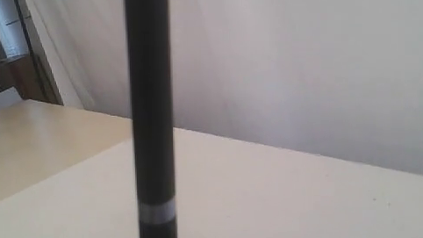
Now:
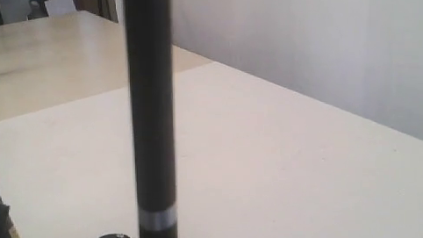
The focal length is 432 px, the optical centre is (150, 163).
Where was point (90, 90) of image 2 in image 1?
[43, 174]
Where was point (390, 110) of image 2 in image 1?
[319, 137]
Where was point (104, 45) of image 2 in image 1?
[52, 127]
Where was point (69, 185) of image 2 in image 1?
out of view
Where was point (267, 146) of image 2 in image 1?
[214, 194]
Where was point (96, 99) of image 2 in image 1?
[49, 182]
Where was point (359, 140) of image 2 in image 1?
[295, 171]
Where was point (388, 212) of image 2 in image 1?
[330, 233]
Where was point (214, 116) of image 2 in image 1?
hidden
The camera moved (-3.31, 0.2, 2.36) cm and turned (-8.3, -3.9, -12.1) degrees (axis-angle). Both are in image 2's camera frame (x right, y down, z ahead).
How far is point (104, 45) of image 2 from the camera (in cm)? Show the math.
Same point in image 1: (52, 127)
Lens distortion: small
Corrected for the turn = (52, 127) rotated by (8.3, 3.9, 12.1) degrees = (97, 47)
Parallax in x = 97 - 104 = -7 px, too small to triangulate
Depth by eye ≈ 158.4 cm
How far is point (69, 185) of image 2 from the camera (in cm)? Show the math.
Same point in image 1: out of view, so can't triangulate
Depth by eye ≈ 66.6 cm
